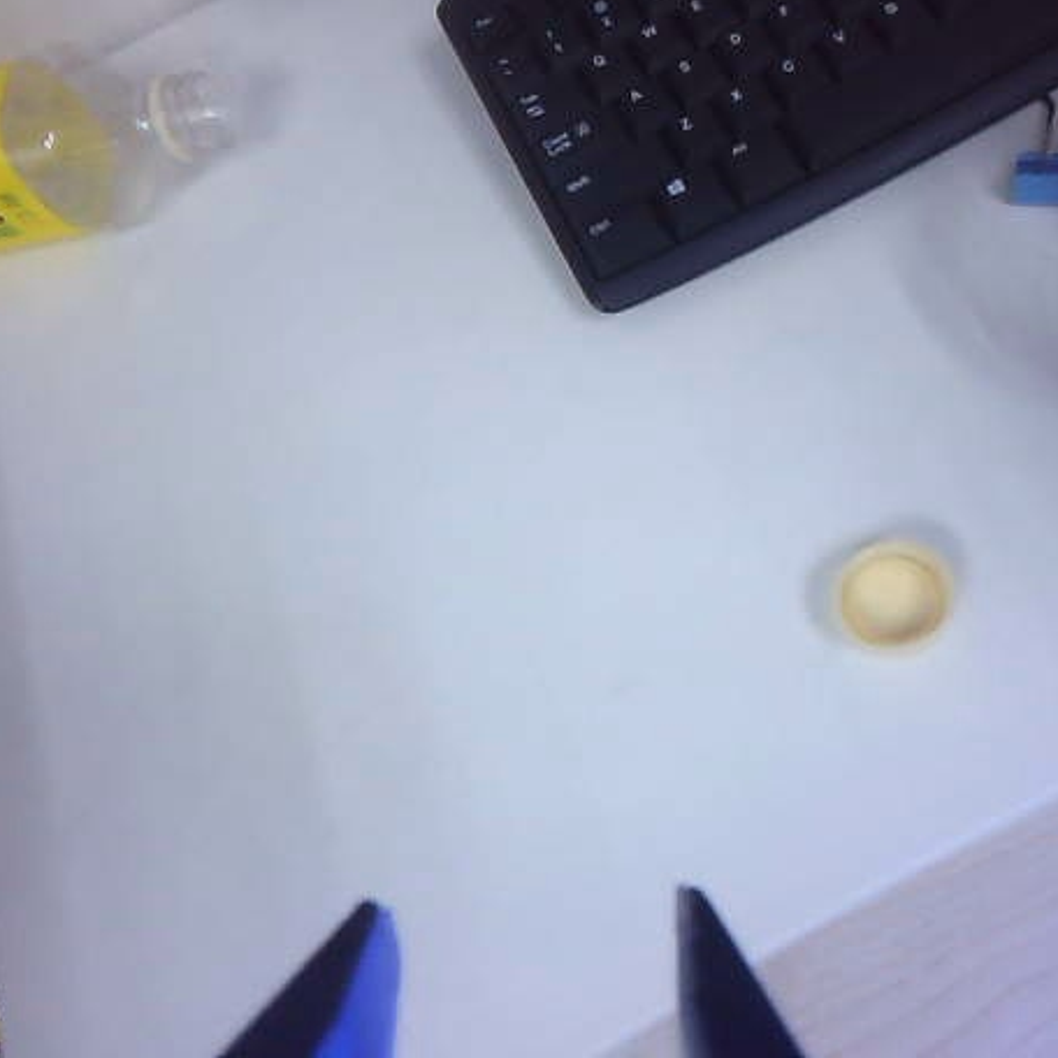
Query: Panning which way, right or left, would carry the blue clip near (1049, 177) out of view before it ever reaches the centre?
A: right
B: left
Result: B
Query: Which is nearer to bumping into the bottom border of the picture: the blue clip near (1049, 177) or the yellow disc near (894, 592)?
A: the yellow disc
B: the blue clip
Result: A
